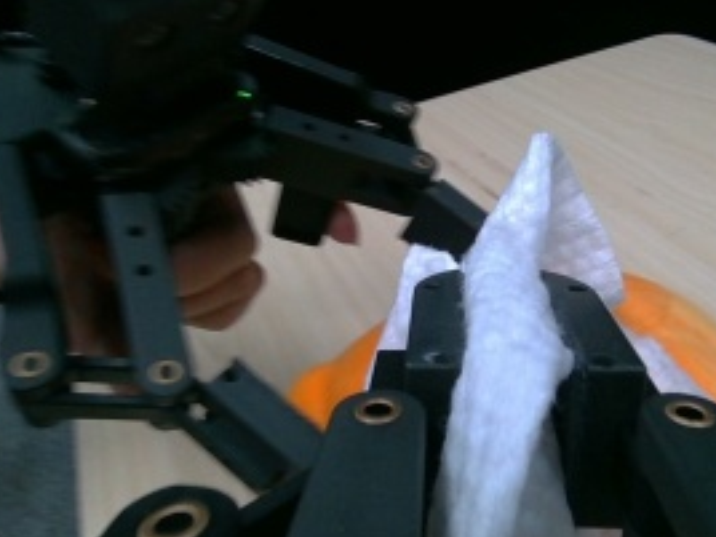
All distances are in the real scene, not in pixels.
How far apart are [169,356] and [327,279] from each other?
8.62 inches

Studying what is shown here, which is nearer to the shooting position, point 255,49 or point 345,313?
point 255,49

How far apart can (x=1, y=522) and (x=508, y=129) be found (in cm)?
109.0

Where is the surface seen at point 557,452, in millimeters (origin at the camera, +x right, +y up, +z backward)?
(25, -24, -71)

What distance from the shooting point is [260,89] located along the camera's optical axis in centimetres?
18.2

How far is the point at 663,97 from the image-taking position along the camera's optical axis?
45.8 centimetres

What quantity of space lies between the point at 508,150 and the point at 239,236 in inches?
11.38

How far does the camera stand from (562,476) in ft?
0.232

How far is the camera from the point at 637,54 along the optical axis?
1.768ft

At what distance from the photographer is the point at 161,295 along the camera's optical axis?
0.429 feet

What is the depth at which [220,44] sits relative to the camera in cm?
15.5

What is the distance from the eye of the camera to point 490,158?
1.372 feet

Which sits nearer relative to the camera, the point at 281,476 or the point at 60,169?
the point at 281,476

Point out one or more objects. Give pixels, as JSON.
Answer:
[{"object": "folded cloth", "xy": [516, 343]}]

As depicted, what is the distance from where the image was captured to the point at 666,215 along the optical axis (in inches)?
13.07

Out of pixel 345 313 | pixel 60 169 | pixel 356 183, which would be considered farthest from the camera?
pixel 345 313

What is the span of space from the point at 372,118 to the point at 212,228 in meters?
0.060

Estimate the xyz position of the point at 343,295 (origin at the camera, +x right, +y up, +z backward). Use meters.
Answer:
(-0.007, -0.015, -0.326)
